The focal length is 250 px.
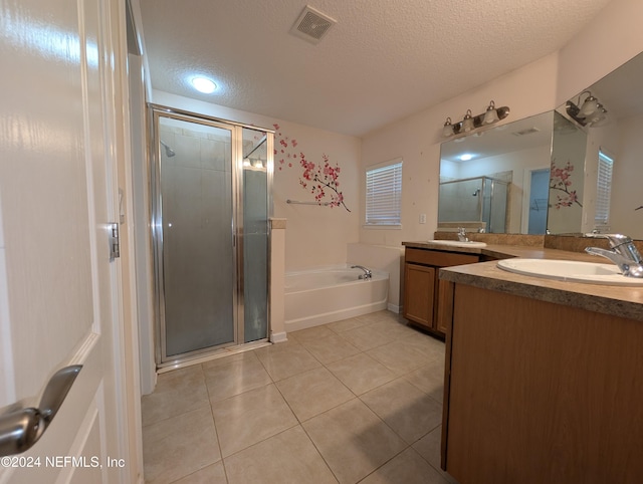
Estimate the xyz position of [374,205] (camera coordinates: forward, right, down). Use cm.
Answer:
(354, 76, -53)

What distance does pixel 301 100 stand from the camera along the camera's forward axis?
262cm

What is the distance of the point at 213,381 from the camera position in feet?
5.47

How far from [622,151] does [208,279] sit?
2.69 m

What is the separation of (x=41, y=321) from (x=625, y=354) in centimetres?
111

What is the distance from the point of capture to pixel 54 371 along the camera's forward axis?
0.33 metres

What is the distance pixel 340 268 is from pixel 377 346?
154cm

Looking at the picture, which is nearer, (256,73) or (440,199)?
(256,73)

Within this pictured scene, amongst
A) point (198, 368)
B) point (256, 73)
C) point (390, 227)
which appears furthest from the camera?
point (390, 227)

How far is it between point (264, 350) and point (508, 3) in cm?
289

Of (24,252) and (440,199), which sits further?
(440,199)

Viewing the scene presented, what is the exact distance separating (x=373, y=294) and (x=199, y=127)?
7.90 feet

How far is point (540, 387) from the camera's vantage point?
0.71 metres

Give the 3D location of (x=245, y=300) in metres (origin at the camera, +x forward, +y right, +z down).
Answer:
(2.14, -0.66, 0.51)

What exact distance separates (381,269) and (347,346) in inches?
50.9

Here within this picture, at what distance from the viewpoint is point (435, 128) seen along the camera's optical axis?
2.70m

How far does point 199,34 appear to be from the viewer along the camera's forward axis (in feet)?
5.64

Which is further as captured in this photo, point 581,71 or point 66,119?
point 581,71

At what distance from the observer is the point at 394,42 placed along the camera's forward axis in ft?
5.80

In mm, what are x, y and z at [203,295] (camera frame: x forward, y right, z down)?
(1994, -957, 436)

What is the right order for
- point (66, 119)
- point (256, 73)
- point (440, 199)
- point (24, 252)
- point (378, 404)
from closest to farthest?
point (24, 252), point (66, 119), point (378, 404), point (256, 73), point (440, 199)

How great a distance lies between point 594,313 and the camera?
0.62 metres

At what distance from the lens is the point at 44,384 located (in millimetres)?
297
